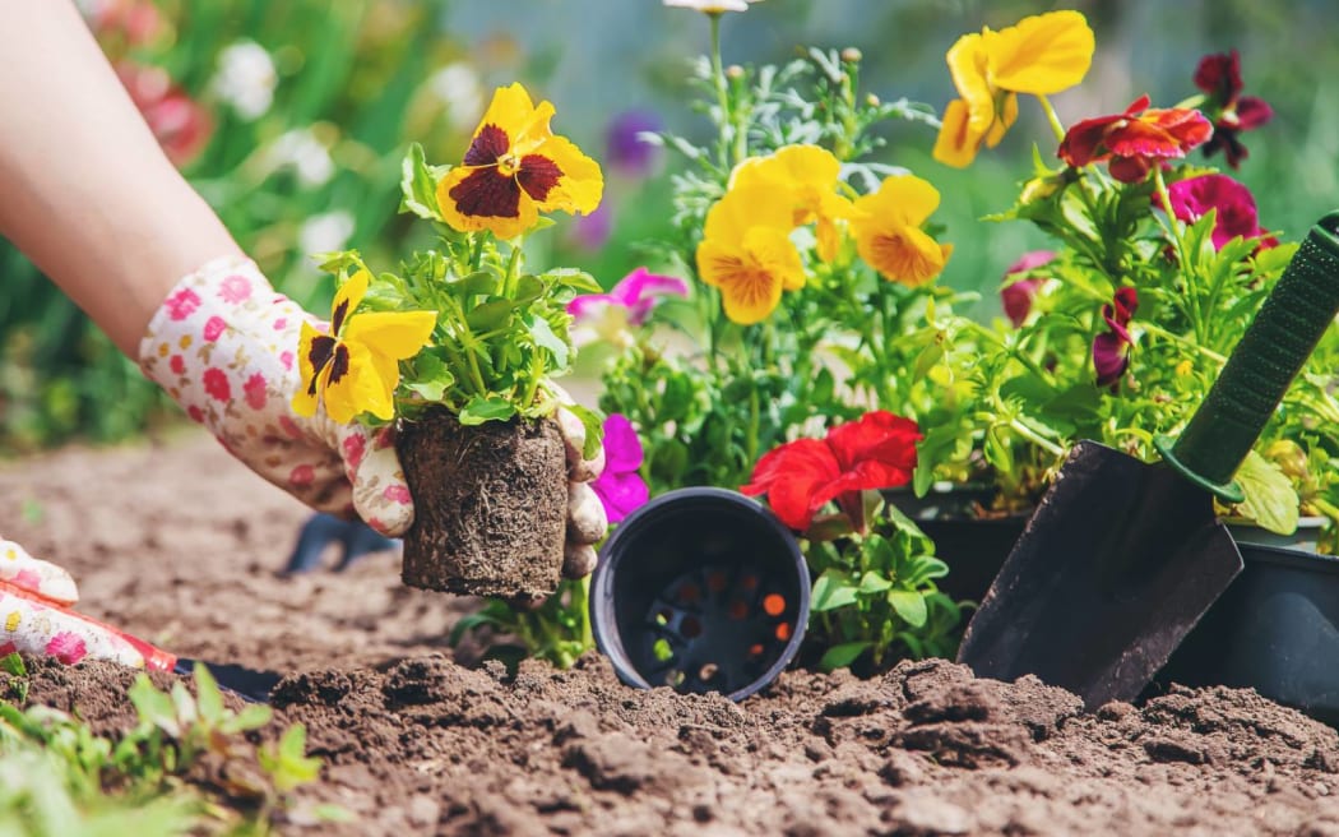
Could you estimate how far the yellow pansy flower @ x=517, y=170 is from the camera? Round it.
About 68 centimeters.
I want to know how far the red petunia flower @ x=835, y=467 is from the camera. Round it.
About 75 centimeters.
Range to the soil-covered root ball? Round it.
About 69 centimeters.
So how far away from us is the spot at pixel x=1104, y=453 in this picture? Round it.
About 73 centimeters.
